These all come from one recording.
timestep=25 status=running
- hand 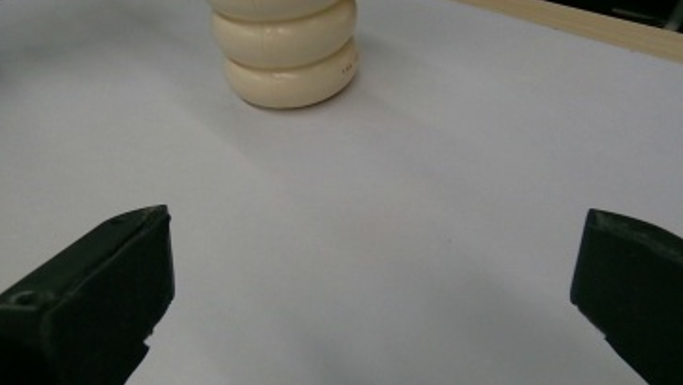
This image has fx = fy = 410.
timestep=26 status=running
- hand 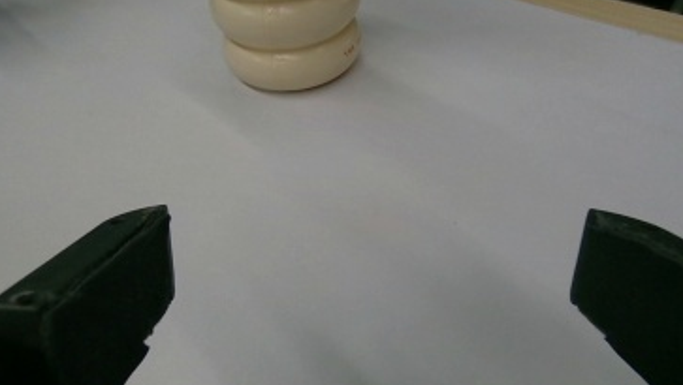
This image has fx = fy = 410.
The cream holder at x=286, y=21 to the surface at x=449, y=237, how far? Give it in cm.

15.9 cm

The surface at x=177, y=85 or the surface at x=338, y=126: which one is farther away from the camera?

the surface at x=177, y=85

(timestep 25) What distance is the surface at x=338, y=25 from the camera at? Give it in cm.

26.2 cm

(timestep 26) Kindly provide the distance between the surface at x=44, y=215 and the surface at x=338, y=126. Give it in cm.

18.0 cm

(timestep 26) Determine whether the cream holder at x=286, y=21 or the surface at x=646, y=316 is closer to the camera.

the surface at x=646, y=316

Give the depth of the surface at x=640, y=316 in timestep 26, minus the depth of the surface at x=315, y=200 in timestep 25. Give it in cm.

-16.3 cm

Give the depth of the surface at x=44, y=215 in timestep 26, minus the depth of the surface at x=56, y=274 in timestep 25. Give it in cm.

16.8 cm

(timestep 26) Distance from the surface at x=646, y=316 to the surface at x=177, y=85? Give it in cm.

31.0 cm

